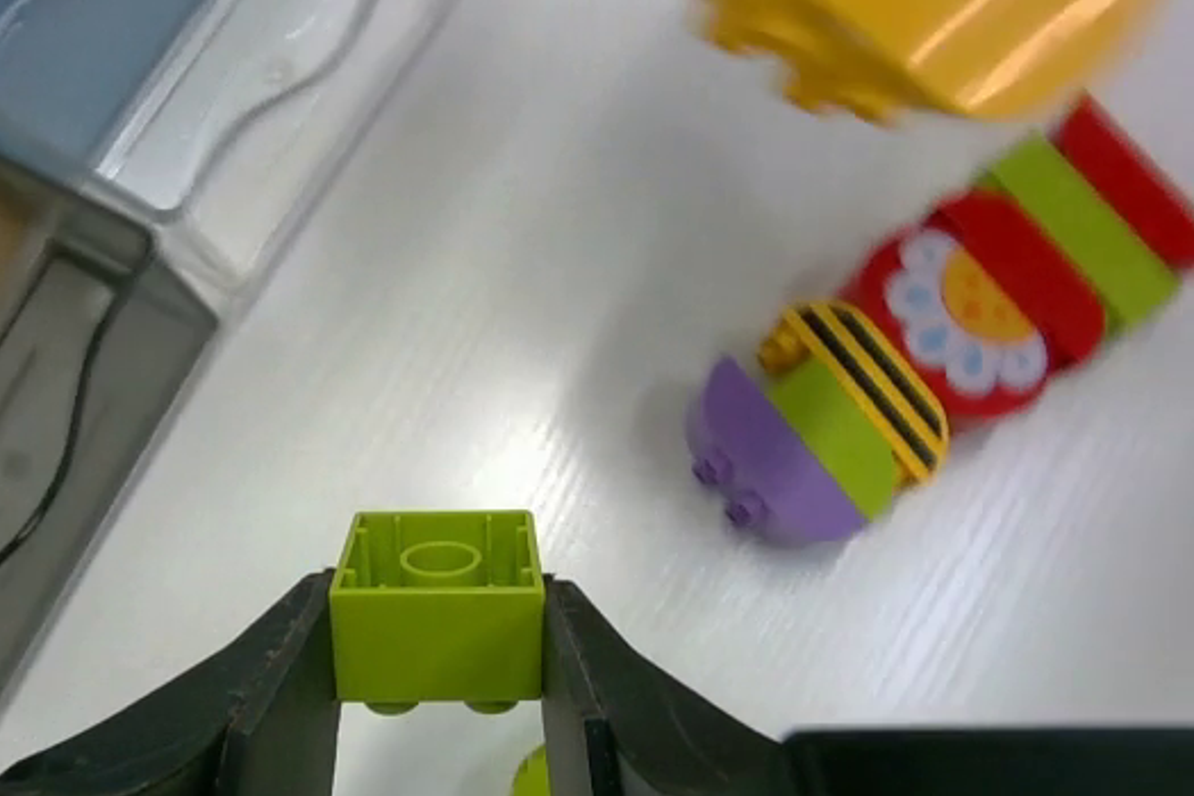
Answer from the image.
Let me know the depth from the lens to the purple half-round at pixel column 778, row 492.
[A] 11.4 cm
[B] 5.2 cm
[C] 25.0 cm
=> C
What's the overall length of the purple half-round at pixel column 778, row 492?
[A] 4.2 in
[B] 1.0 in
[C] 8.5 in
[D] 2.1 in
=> D
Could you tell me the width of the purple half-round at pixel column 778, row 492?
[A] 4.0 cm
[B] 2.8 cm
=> B
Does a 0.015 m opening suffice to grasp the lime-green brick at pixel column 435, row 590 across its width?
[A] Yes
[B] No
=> B
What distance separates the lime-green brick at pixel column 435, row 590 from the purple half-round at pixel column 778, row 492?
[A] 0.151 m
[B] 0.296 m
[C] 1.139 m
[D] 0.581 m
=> A
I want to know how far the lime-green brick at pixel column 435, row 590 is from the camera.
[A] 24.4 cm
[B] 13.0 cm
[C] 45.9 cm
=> B
